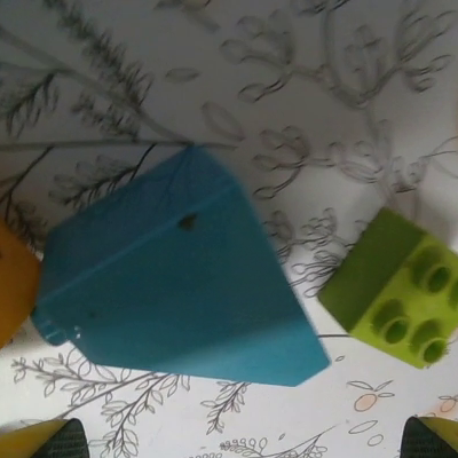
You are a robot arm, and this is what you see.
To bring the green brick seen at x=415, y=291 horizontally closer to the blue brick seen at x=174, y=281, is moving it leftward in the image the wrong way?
No.
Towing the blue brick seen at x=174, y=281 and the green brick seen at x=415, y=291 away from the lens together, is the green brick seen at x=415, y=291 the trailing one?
No.
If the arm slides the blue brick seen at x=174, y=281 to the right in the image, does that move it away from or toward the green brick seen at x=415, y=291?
Toward.
